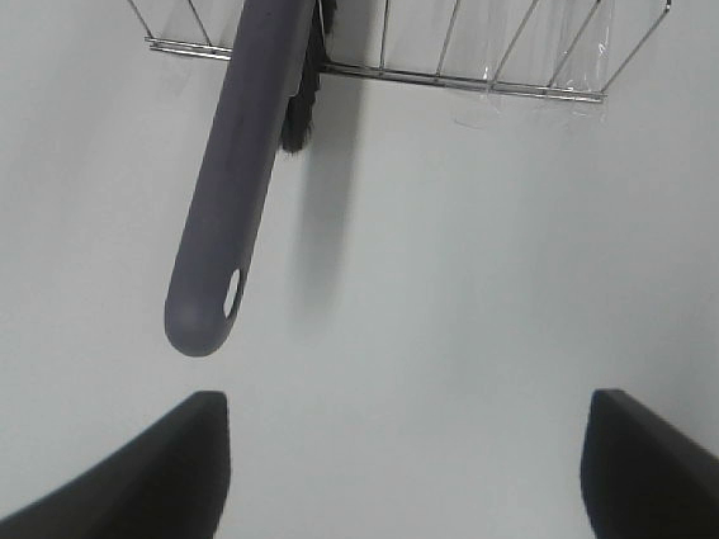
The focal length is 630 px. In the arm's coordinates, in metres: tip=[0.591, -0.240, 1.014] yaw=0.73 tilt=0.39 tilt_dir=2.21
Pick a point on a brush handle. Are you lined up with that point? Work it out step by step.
Brush handle: pixel (241, 192)
Going straight down, the gripper lands at: (378, 329)
Error right in the picture ≈ -0.063 m
Error up in the picture ≈ 0.068 m
Picture right, in the arm's axes = (cos(yaw), sin(yaw)) = (cos(0.73), sin(0.73)) = (0.745, 0.667)
Picture up, in the arm's axes = (-sin(yaw), cos(yaw)) = (-0.667, 0.745)
Move = error right × picture right + error up × picture up = -0.063 × (0.745, 0.667) + 0.068 × (-0.667, 0.745) = (-0.092, 0.009) m
Target = tip + move = (0.591, -0.240) + (-0.092, 0.009) = (0.499, -0.231) m
Distance to move = √((-0.092)² + 0.009²) = 0.092 m
Lined up (within 0.02 m)? 0.092 ≥ 0.02, so no
